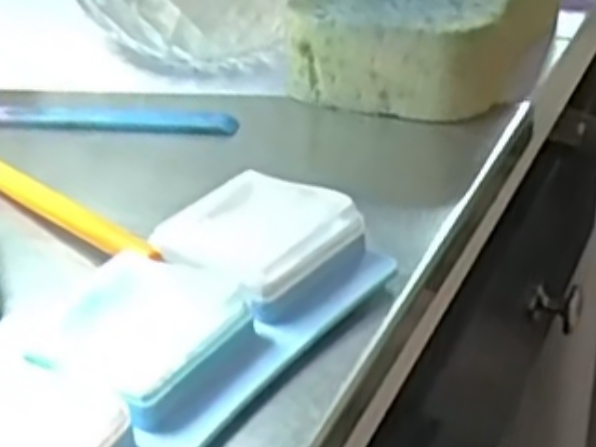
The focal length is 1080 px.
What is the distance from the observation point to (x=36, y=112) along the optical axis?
0.39 m

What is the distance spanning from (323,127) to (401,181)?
4.1 cm

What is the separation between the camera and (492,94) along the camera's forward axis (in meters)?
0.38

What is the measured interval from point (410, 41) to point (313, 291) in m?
0.12

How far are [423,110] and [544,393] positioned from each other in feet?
1.61

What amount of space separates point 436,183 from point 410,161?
0.02 m

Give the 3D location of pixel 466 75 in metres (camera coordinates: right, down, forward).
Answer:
(0.055, -0.048, 0.362)

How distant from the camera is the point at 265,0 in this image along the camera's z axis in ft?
1.25

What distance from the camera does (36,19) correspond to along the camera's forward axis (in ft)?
1.90

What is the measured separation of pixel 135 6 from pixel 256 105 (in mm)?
56

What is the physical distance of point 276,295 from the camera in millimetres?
267

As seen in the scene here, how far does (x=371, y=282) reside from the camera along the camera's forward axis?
0.28 meters

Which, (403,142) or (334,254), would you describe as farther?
(403,142)

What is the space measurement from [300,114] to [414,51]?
5.0cm

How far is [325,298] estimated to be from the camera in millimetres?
274

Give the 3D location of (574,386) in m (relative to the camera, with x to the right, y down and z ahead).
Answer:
(0.205, 0.121, 0.811)

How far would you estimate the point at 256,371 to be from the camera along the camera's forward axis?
25.3cm

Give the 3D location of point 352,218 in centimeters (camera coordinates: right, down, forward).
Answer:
(1.4, -0.1, 28.7)

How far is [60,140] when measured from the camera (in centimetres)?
37.6
